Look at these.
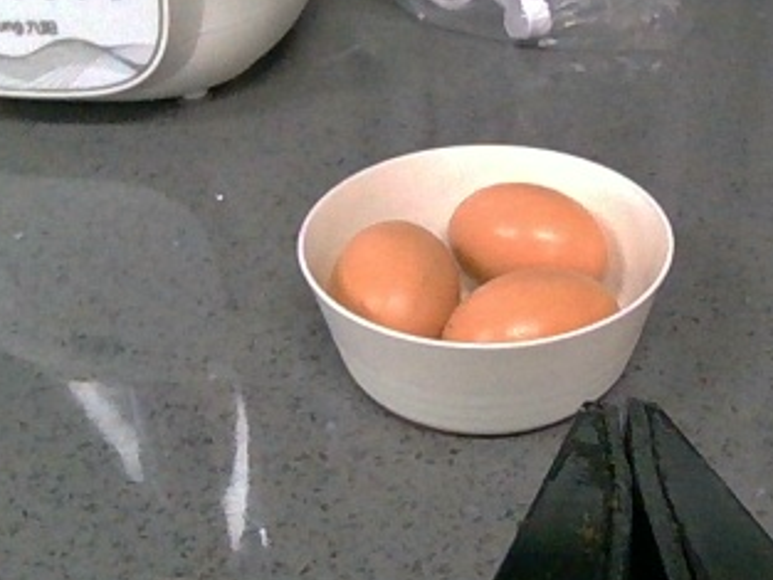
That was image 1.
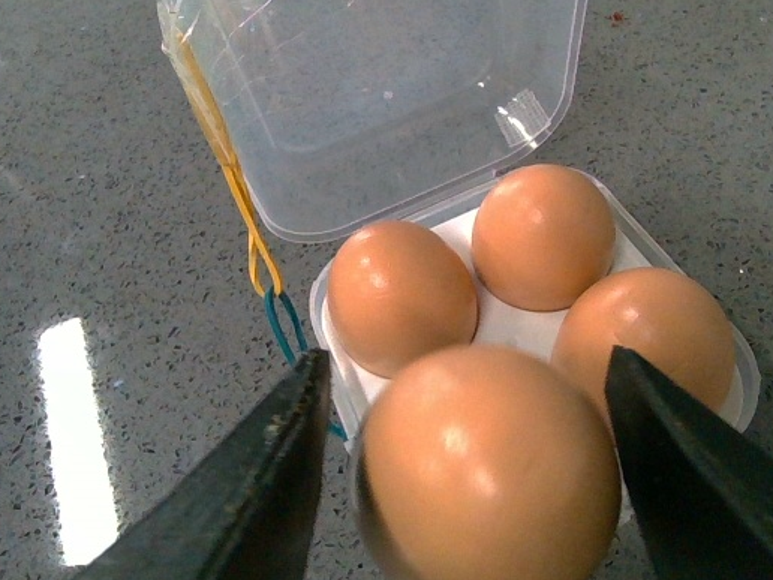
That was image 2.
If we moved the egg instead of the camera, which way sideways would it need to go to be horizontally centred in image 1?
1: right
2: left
2: left
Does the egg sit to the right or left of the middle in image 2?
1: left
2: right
2: right
